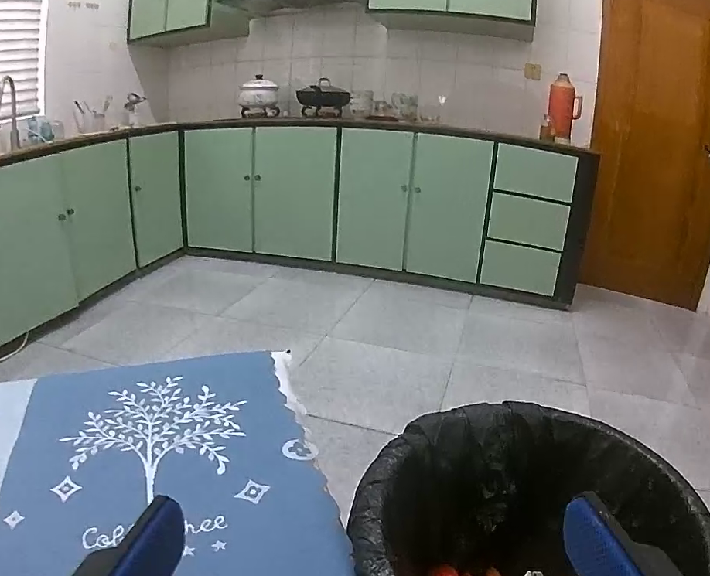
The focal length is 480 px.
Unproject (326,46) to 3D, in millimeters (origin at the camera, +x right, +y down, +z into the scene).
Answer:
(-171, -1407, 2493)

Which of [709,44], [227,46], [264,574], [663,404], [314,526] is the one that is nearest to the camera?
[264,574]

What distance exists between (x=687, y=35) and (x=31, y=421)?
119.12 inches

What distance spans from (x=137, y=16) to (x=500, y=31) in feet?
6.707

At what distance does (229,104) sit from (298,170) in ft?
3.092

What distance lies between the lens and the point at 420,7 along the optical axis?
1904mm

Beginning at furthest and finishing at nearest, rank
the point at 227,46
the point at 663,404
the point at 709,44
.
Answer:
the point at 227,46
the point at 709,44
the point at 663,404

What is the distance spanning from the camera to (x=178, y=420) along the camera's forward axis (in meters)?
0.462

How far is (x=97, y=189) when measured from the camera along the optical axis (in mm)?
1867

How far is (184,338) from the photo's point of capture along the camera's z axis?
168.9 centimetres

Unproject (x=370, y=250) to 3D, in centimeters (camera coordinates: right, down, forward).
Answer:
(7.5, -17.9, 227.6)

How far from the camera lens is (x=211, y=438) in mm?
438

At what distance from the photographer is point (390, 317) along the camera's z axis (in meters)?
1.900

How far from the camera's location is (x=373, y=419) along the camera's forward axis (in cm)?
128.1

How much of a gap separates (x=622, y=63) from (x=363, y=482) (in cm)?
258.9

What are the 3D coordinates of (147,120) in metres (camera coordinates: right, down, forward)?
(-1.318, -1.113, 2.707)

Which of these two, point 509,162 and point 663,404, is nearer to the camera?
point 663,404

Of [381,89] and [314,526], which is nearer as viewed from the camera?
[314,526]

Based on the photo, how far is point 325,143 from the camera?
7.107ft

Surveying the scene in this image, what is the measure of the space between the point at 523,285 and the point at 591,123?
3.326 ft

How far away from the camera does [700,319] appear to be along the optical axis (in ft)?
6.997

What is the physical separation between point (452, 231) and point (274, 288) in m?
0.847

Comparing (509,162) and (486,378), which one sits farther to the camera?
(509,162)
